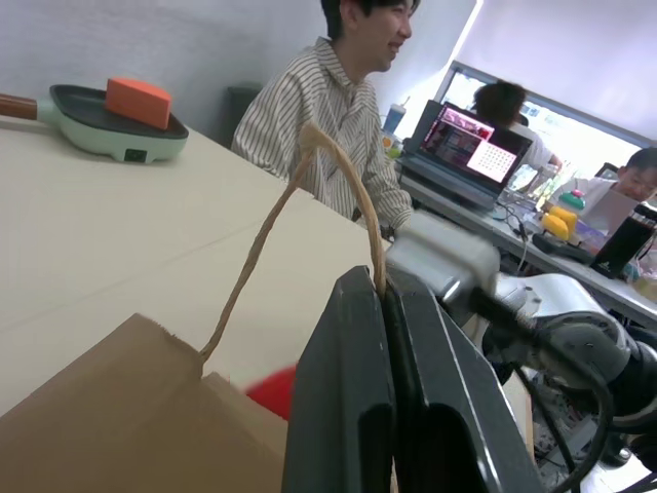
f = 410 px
How far is pixel x=536, y=242 from me, looking through this camera? 43.1 inches
Is the gap between the camera and pixel x=591, y=257 smaller than 20 inches? no
Now determine: pixel x=378, y=181 or pixel x=71, y=304, which is farther from the camera? pixel x=378, y=181
If I drew a straight line from pixel x=163, y=116 to pixel x=378, y=181, how long would it be? 23.9 inches
What depth would a depth sensor at the camera report for pixel x=552, y=244? 42.4 inches
Which one is more in the foreground, pixel x=80, y=303 or pixel x=163, y=116? pixel x=80, y=303
